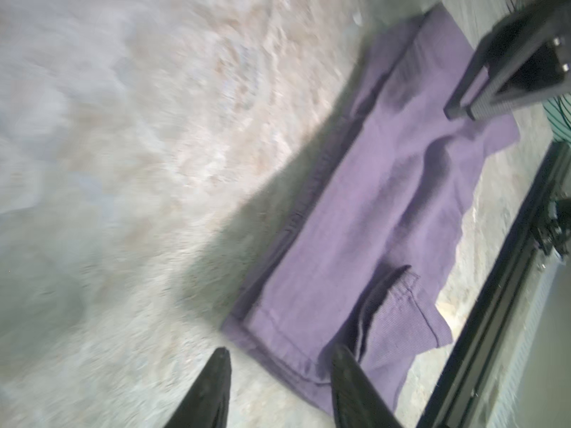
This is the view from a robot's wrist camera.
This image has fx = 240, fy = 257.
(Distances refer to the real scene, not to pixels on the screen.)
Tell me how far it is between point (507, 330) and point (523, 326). 56 mm
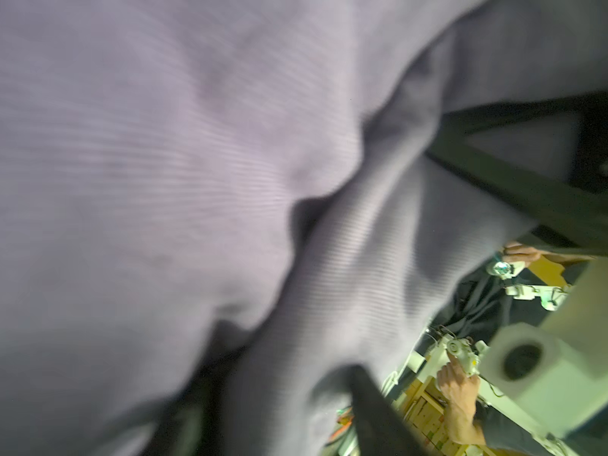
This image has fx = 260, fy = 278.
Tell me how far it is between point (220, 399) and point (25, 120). 82 mm
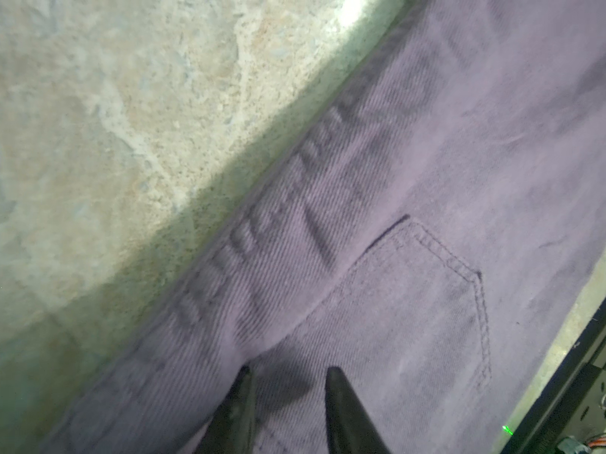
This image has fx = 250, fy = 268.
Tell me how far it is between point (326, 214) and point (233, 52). 64 mm
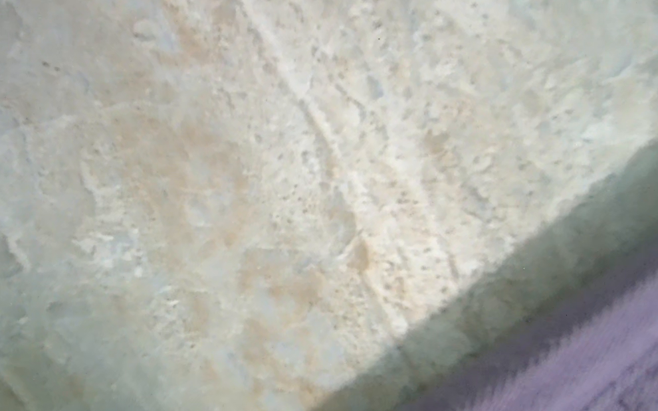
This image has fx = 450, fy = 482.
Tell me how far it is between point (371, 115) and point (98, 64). 60 mm
